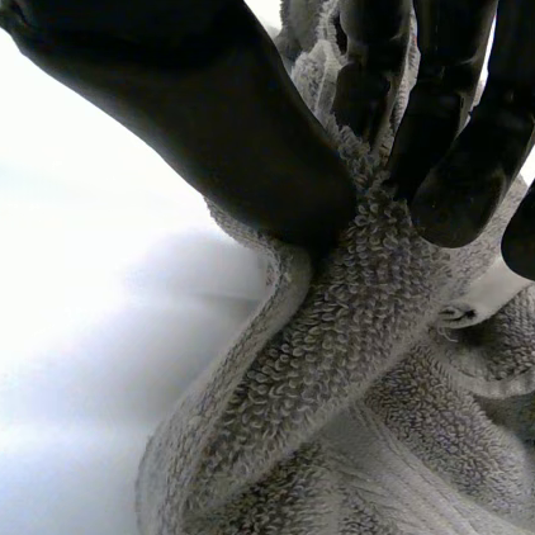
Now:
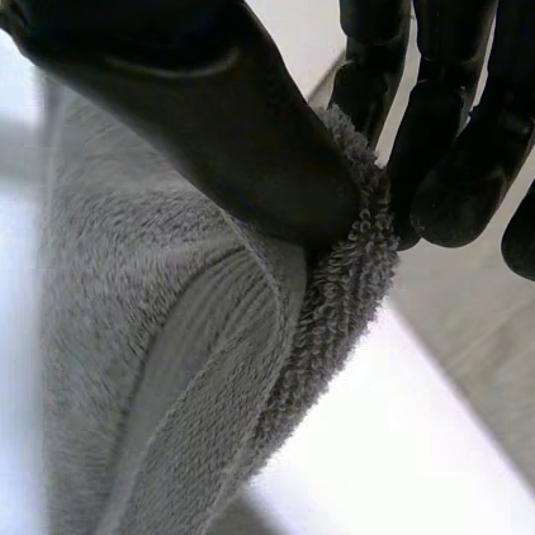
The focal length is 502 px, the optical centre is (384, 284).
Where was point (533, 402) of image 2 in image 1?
out of view
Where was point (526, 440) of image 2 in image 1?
out of view
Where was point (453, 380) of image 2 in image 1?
out of view
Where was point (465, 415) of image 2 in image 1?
out of view
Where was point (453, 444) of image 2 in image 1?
out of view
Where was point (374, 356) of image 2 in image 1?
out of view
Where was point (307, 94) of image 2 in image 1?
out of view
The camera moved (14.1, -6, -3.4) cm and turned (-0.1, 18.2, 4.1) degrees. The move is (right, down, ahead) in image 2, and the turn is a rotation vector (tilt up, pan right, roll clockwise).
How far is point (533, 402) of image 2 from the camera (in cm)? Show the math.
Match in image 1: out of view, so can't triangulate
Depth: about 67.9 cm
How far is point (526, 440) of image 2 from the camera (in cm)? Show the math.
Match in image 1: out of view, so can't triangulate
Depth: about 67.8 cm
